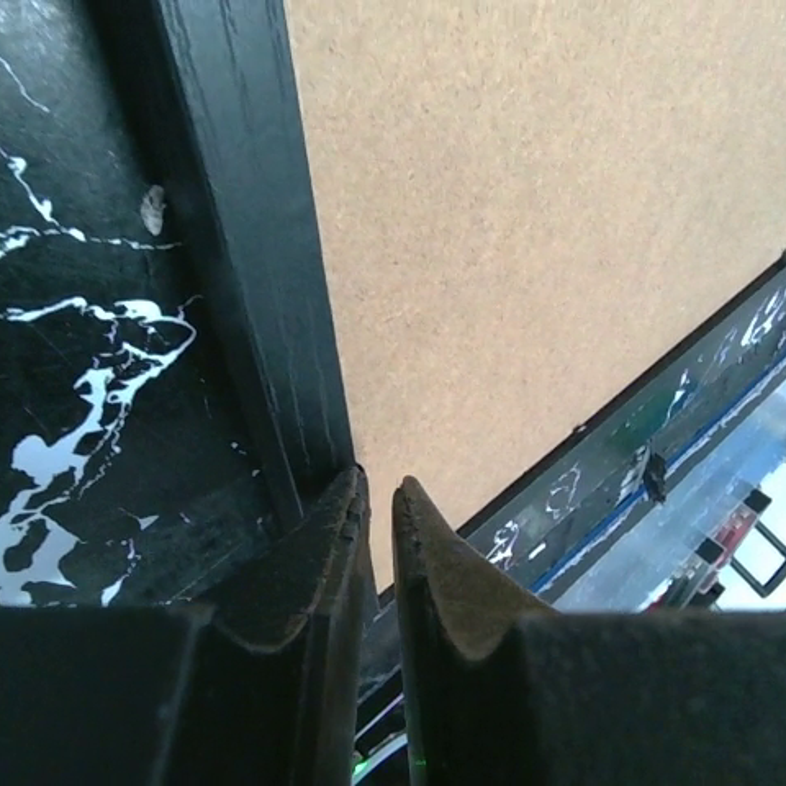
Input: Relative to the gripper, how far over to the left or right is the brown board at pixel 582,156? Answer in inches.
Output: 1.7 in right
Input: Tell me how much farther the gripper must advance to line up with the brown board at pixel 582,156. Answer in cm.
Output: 5.5 cm
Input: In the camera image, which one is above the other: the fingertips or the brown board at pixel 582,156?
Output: the brown board at pixel 582,156
